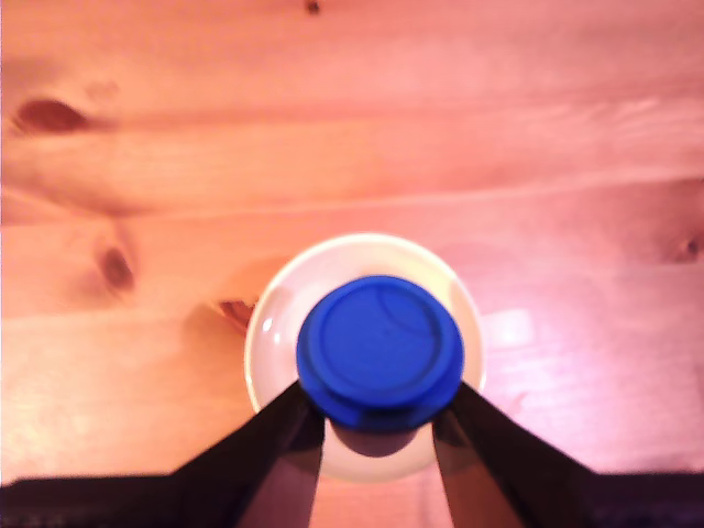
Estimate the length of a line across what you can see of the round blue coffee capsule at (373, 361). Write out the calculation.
Physical size ≈ 3.1 cm
Edges: (323, 412), (437, 299)
Size in the image = √((437 - 323)² + (412 - 299)²) = 161 px
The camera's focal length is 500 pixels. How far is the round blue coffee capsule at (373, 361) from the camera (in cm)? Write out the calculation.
Depth = focal length × physical size / size in the image = 500 × 3.1 / 161 = 9.6 cm
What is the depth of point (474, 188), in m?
0.26
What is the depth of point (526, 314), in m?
0.25
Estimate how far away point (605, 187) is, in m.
0.26
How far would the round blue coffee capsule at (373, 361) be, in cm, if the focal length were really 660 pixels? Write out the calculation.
Depth = focal length × physical size / size in the image = 660 × 3.1 / 161 = 12.7 cm
